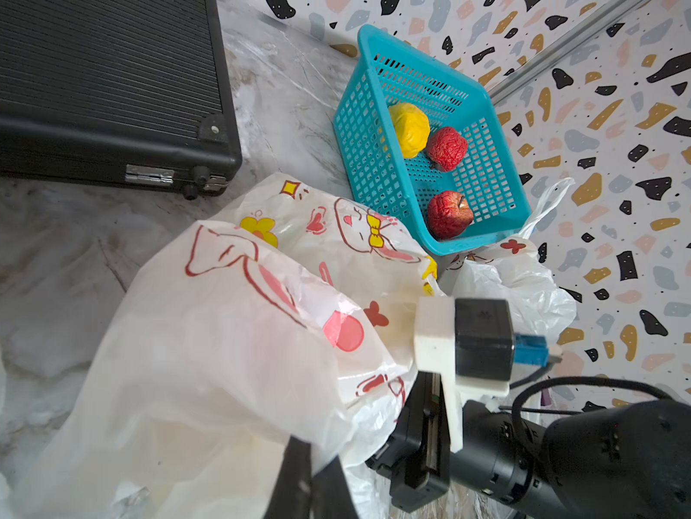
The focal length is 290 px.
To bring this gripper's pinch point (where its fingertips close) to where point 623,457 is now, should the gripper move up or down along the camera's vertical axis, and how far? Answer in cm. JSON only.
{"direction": "down", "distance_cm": 3.9}

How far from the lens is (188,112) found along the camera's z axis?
213mm

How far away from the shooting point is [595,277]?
25.91 inches

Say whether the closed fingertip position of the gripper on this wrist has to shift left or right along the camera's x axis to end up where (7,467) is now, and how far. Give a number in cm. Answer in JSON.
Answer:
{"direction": "left", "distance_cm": 18.7}

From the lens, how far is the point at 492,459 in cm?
19.6

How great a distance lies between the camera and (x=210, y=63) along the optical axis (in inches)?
9.40

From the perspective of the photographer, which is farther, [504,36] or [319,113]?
[504,36]

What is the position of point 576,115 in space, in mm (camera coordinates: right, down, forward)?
(470, -276, 665)

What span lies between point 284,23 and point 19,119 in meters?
0.37

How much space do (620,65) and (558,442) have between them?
72.2 centimetres

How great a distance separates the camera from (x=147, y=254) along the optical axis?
221mm

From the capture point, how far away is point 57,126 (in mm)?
158

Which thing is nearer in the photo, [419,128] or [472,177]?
[419,128]

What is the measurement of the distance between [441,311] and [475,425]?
0.10 metres

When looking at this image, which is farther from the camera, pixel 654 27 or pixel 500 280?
pixel 654 27

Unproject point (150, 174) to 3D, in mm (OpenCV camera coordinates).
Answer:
(-152, -61, 211)

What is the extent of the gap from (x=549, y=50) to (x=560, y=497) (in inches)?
30.61

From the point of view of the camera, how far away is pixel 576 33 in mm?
636

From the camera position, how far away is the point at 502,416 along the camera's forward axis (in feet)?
0.73

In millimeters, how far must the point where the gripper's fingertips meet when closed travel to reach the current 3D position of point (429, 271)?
140

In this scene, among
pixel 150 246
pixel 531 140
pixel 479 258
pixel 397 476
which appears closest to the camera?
pixel 397 476

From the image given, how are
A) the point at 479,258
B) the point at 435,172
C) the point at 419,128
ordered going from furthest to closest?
the point at 435,172 → the point at 419,128 → the point at 479,258

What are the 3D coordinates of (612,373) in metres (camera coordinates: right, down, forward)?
(0.535, 0.217, 0.645)

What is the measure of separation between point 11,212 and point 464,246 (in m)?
0.41

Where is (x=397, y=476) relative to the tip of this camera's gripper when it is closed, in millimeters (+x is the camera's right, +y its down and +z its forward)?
(44, 81, 99)

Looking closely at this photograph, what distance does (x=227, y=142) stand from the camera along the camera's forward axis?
0.749ft

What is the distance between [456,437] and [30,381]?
265 millimetres
